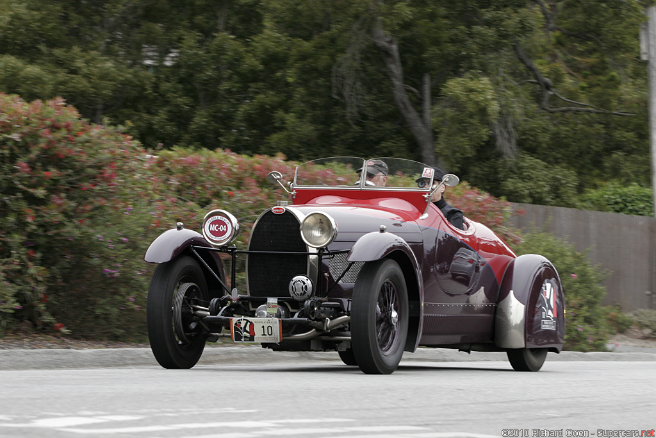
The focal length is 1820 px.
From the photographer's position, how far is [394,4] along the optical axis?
3856 centimetres

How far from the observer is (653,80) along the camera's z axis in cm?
3972

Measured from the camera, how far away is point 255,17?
1957 inches

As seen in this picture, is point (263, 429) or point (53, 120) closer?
point (263, 429)

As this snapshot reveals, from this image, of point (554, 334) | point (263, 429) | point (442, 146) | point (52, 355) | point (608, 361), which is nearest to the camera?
point (263, 429)

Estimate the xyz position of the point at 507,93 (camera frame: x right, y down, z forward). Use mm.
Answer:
(3894, -2731, 39687)

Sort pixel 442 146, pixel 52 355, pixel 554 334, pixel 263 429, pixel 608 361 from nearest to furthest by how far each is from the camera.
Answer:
pixel 263 429 → pixel 52 355 → pixel 554 334 → pixel 608 361 → pixel 442 146

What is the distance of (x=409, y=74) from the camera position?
43375 millimetres

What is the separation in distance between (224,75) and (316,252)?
32021mm

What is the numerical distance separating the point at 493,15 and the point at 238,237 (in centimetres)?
1836

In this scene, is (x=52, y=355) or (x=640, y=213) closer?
(x=52, y=355)

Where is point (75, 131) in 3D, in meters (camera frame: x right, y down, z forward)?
(-2.58, -0.89, 18.66)

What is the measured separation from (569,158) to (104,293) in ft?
97.2

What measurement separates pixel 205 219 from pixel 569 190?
28335 millimetres

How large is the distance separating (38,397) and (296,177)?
8.08m

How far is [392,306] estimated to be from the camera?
15344 mm

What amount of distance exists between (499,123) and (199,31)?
11590mm

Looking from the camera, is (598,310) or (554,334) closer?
(554,334)

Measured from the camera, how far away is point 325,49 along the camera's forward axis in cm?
4297

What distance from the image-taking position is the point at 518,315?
61.5 feet

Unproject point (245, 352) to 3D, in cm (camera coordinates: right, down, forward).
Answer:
(-87, 140, 1919)

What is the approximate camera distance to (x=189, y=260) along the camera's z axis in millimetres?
15930

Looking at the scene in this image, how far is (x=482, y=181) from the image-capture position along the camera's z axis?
42.6m
